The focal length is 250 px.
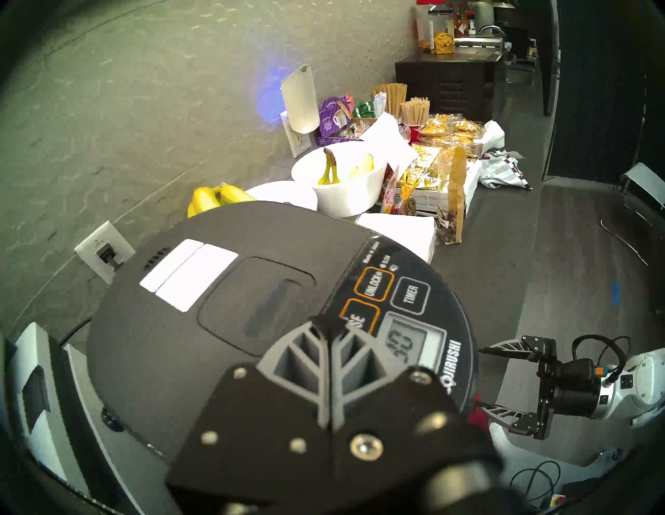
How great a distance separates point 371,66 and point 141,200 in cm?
84.7

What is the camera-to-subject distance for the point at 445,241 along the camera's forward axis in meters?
0.594

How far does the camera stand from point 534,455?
2.462 feet

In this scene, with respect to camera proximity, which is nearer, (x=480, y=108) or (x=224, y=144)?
(x=224, y=144)

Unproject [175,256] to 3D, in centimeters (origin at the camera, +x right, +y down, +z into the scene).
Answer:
(-12.3, 0.0, 19.1)

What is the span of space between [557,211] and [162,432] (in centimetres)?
255.5

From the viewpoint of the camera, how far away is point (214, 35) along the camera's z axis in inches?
15.90

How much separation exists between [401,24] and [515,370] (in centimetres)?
162.6

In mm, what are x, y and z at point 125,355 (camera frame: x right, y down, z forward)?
(-130, 63, 139)

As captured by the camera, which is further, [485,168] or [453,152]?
[485,168]

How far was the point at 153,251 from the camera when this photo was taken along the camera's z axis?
21.0 centimetres

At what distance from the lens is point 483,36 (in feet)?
3.346

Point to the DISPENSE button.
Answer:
(359,319)

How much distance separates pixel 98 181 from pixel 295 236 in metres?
0.401

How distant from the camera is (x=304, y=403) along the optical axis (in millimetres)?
67

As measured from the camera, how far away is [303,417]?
0.062 m

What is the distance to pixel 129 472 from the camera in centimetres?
18.2

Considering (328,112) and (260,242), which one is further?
(328,112)
